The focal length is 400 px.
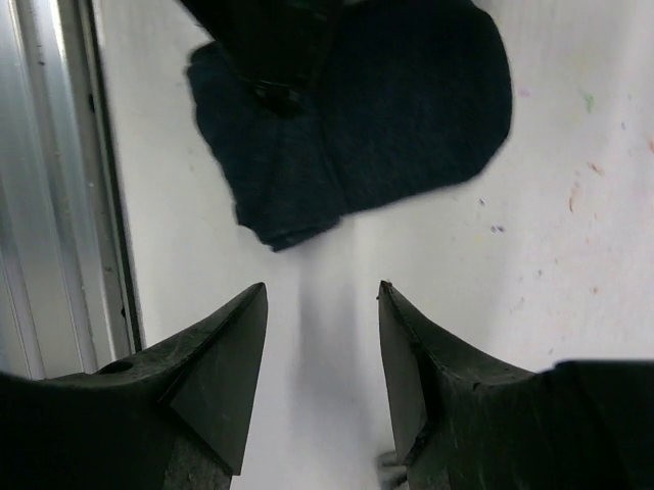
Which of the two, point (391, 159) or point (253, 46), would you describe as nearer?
point (253, 46)

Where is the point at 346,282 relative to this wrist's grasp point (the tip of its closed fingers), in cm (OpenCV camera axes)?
(1.1, 0.1, 5.4)

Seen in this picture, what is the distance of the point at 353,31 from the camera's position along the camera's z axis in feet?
0.539

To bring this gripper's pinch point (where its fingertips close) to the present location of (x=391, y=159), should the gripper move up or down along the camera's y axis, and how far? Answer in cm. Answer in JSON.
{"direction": "up", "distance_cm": 5.5}

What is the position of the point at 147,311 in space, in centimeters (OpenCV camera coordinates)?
(-9.8, 3.6, 20.8)

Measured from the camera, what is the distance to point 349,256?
0.200 metres

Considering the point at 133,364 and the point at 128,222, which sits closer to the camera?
the point at 133,364

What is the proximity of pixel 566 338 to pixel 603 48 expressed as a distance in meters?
0.141

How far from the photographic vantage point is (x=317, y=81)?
16.9cm

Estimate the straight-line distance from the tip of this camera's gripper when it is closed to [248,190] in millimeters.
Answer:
47

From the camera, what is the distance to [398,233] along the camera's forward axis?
0.196 metres

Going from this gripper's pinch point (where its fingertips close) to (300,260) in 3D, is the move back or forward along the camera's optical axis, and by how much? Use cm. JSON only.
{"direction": "forward", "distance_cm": 5.1}

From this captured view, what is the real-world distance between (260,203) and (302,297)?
6.9cm

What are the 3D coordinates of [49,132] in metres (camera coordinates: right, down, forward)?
(-0.130, -0.051, 0.181)

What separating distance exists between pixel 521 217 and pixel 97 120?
0.670 ft

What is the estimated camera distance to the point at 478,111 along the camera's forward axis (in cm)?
17.1

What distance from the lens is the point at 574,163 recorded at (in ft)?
0.612

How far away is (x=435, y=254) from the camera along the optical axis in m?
0.199

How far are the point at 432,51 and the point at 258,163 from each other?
0.284 ft

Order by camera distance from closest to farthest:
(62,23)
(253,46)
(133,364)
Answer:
(133,364) < (253,46) < (62,23)

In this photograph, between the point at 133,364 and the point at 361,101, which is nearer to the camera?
the point at 133,364

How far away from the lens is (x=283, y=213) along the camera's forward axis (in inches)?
5.96

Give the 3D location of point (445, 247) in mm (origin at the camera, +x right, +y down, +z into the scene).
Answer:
(54, 2, 198)

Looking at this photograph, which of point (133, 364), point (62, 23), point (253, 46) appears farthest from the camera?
point (62, 23)

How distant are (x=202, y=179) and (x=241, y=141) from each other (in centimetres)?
4.5

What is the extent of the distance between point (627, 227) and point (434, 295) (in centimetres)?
10.0

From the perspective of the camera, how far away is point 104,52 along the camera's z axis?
17.3 cm
